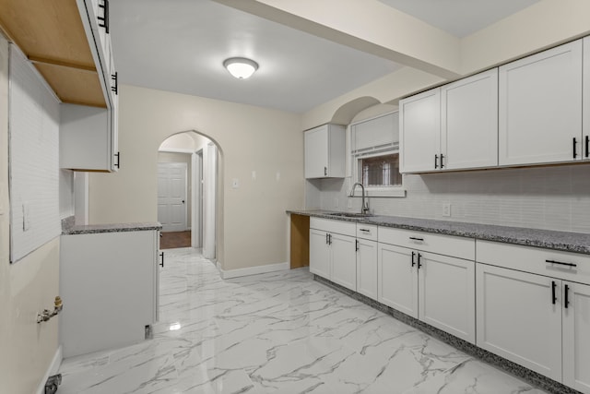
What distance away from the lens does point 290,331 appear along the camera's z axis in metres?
2.45

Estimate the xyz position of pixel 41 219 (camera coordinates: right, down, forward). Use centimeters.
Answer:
(-138, 12, 162)

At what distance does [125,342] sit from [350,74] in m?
3.14

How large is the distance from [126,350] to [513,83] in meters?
3.38

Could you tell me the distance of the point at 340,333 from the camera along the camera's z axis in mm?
2414

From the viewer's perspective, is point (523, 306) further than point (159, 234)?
No

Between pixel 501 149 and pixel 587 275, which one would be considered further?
pixel 501 149

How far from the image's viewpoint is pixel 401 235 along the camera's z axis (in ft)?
8.36

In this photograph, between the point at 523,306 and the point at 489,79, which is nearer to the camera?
the point at 523,306

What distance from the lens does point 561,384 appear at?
1637 mm

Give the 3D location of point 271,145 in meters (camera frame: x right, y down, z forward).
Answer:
(-0.34, -0.76, 4.37)

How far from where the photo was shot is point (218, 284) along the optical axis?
375 cm

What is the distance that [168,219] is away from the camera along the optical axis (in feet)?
28.0

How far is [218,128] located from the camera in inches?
157

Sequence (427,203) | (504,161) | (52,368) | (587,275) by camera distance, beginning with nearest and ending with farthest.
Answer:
(587,275)
(52,368)
(504,161)
(427,203)

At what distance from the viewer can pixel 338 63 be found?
2875 millimetres

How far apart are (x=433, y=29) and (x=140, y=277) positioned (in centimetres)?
294

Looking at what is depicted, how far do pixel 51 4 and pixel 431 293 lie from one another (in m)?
2.66

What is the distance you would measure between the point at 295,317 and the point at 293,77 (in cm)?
243

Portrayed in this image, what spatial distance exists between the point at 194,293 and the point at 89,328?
4.35 ft

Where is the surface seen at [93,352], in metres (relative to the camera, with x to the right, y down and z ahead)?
(-1.43, 1.11, 2.12)

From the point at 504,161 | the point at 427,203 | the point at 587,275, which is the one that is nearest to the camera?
the point at 587,275

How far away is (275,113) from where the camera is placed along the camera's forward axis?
14.4 feet
